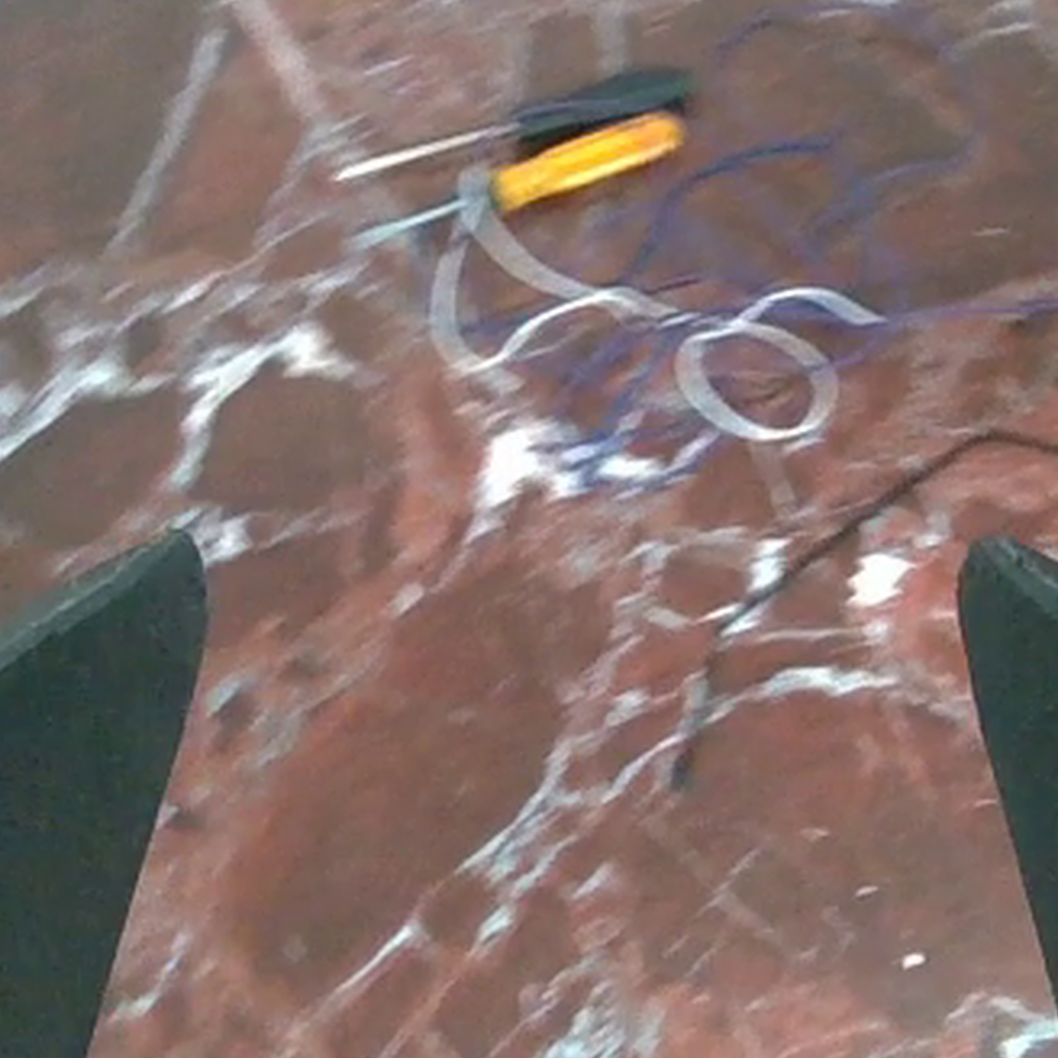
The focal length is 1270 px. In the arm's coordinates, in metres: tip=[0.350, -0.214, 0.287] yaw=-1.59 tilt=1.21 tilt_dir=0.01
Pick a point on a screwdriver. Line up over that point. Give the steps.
Screwdriver: at (640, 140)
Spot straight below the gripper: (637, 732)
Offset right in the picture ≈ 0.004 m
Offset up in the picture ≈ 0.222 m
Picture right, in the arm's axes = (cos(yaw), sin(yaw)) = (cos(-1.59), sin(-1.59)) = (-0.019, -1.000)
Picture up, in the arm's axes = (-sin(yaw), cos(yaw)) = (1.000, -0.019)
Move = offset right · picture right + offset up · picture up = 0.004 · (-0.019, -1.000) + 0.222 · (1.000, -0.019) = (0.222, -0.008) m
Goal = tip + move = (0.350, -0.214) + (0.222, -0.008) = (0.572, -0.222) m
Distance to move = √(0.222² + (-0.008)²) = 0.222 m
Lined up before moving (within 0.02 m)? 0.222 ≥ 0.02, so no
